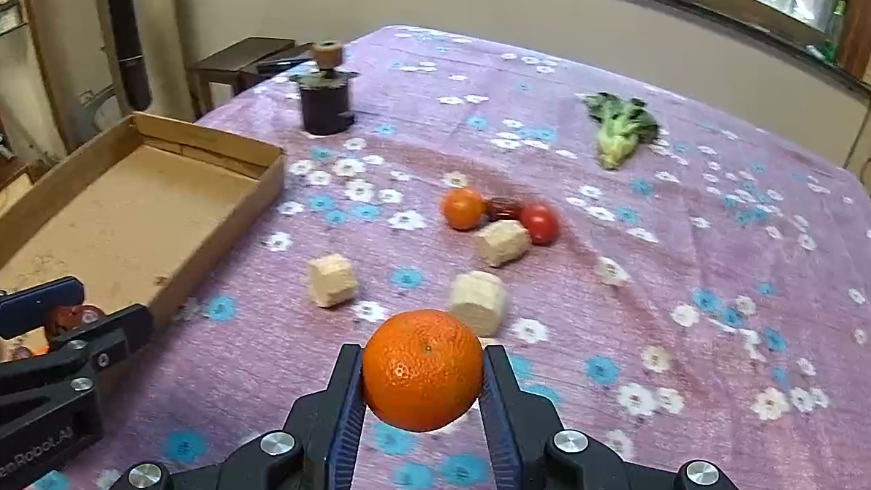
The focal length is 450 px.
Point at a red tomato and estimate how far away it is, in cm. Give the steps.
Location: (539, 218)
Edge pixels: (529, 203), (552, 242)
Apparent size = sqrt((552 - 529)**2 + (242 - 203)**2) = 45 px
True size ~ 3.3 cm
Depth = focal length * true size / apparent size = 450 * 3.3 / 45 = 33.0 cm
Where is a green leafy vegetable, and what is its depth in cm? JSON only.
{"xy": [625, 122], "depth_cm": 46.8}
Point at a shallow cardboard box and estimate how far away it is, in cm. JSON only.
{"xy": [137, 215], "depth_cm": 33.1}
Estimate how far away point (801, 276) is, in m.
0.320
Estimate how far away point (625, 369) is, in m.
0.255
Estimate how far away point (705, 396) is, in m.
0.232
